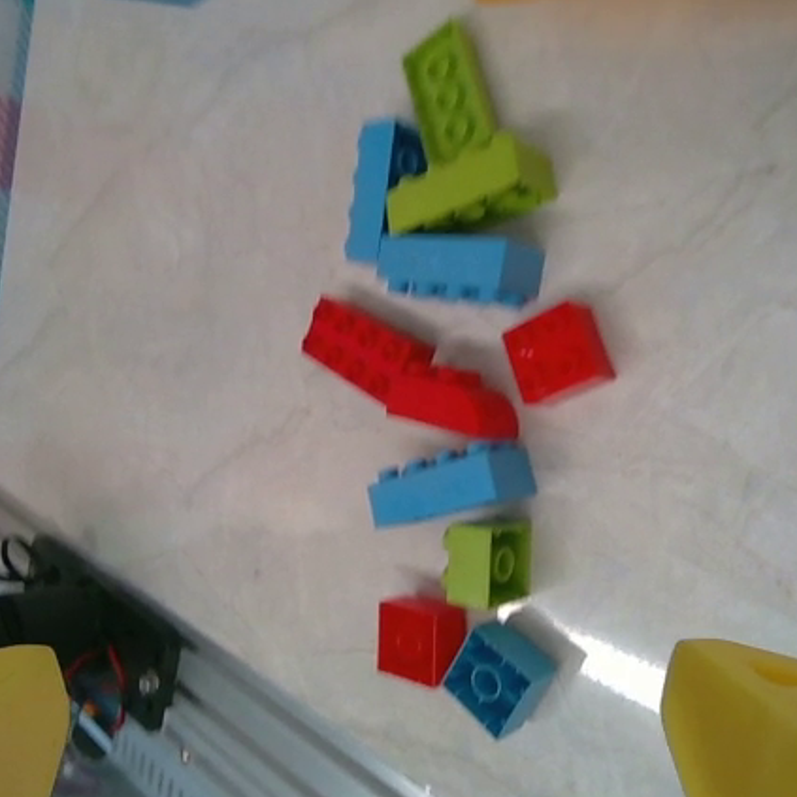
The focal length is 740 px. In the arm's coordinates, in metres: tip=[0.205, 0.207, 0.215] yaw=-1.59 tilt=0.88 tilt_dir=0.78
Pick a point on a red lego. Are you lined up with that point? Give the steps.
Red lego: at (556, 351)
Going straight down, the gripper lands at: (762, 554)
Offset right in the picture ≈ -0.061 m
Offset up in the picture ≈ 0.074 m
Picture right, in the arm's axes = (cos(yaw), sin(yaw)) = (cos(-1.59), sin(-1.59)) = (-0.019, -1.000)
Picture up, in the arm's axes = (-sin(yaw), cos(yaw)) = (1.000, -0.019)
Move = offset right × picture right + offset up × picture up = -0.061 × (-0.019, -1.000) + 0.074 × (1.000, -0.019) = (0.075, 0.060) m
Goal = tip + move = (0.205, 0.207) + (0.075, 0.060) = (0.280, 0.267) m
Length of the move = √(0.075² + 0.060²) = 0.096 m
Lined up (within 0.02 m)? 0.096 ≥ 0.02, so no
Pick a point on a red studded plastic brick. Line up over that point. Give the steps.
Red studded plastic brick: at (360, 347)
Going straight down, the gripper lands at: (762, 554)
Offset right in the picture ≈ -0.157 m
Offset up in the picture ≈ 0.088 m
Picture right, in the arm's axes = (cos(yaw), sin(yaw)) = (cos(-1.59), sin(-1.59)) = (-0.019, -1.000)
Picture up, in the arm's axes = (-sin(yaw), cos(yaw)) = (1.000, -0.019)
Move = offset right × picture right + offset up × picture up = -0.157 × (-0.019, -1.000) + 0.088 × (1.000, -0.019) = (0.091, 0.155) m
Goal = tip + move = (0.205, 0.207) + (0.091, 0.155) = (0.296, 0.362) m
Length of the move = √(0.091² + 0.155²) = 0.180 m
Lined up to begin with (within 0.02 m)? 0.180 ≥ 0.02, so no
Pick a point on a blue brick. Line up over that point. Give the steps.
Blue brick: at (477, 475)
Going straight down, the gripper lands at: (762, 554)
Offset right in the picture ≈ -0.092 m
Offset up in the picture ≈ 0.028 m
Picture right, in the arm's axes = (cos(yaw), sin(yaw)) = (cos(-1.59), sin(-1.59)) = (-0.019, -1.000)
Picture up, in the arm's axes = (-sin(yaw), cos(yaw)) = (1.000, -0.019)
Move = offset right × picture right + offset up × picture up = -0.092 × (-0.019, -1.000) + 0.028 × (1.000, -0.019) = (0.030, 0.091) m
Goal = tip + move = (0.205, 0.207) + (0.030, 0.091) = (0.235, 0.298) m
Length of the move = √(0.030² + 0.091²) = 0.096 m
Lined up to begin with (within 0.02 m)? 0.096 ≥ 0.02, so no
